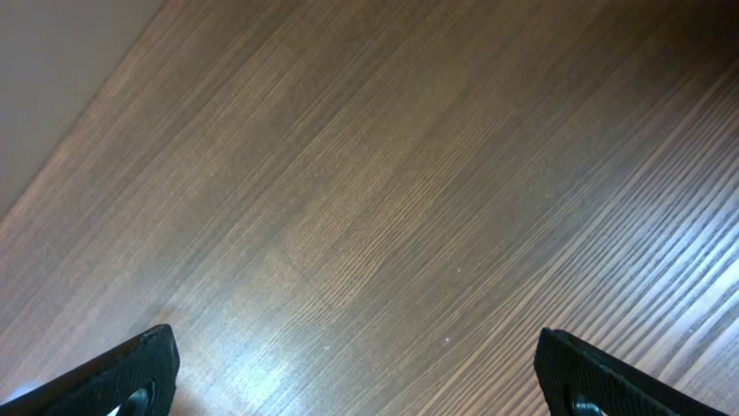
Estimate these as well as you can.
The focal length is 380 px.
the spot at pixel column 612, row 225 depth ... 13.5 in
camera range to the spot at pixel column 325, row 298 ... 15.0 in
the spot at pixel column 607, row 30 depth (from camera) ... 14.0 in
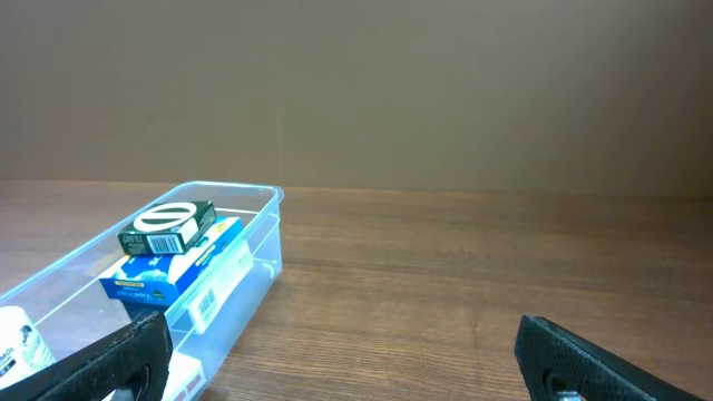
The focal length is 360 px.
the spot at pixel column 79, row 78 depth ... 23.8 in
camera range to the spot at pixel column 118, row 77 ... 23.4 in
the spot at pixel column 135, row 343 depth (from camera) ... 3.1 in
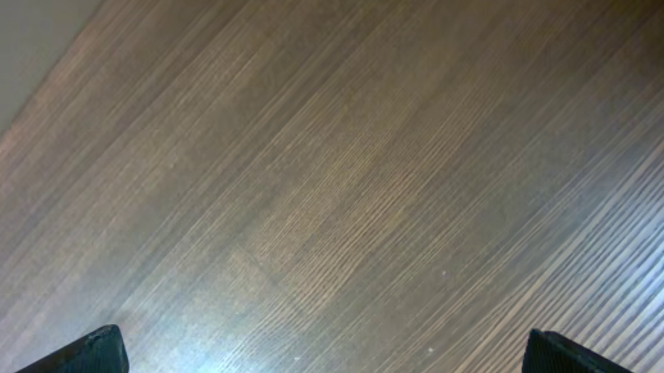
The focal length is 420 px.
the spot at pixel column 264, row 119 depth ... 15.9 in
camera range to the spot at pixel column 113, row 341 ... 3.5 in
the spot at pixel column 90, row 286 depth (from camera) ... 16.5 in
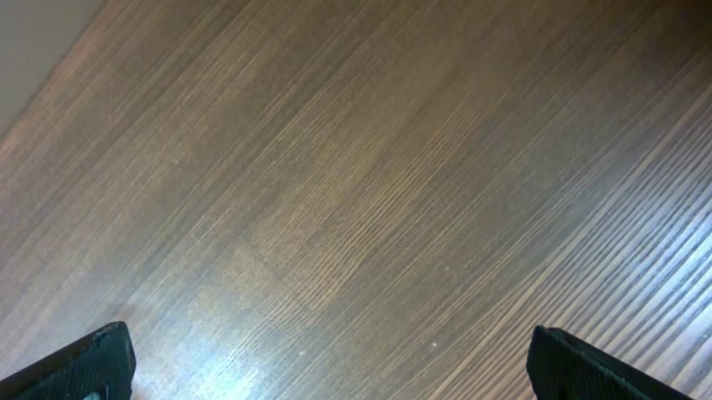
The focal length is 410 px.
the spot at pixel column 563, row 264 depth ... 14.0 in
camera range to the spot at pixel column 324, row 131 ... 15.3 in
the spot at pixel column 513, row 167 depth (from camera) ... 14.3 in
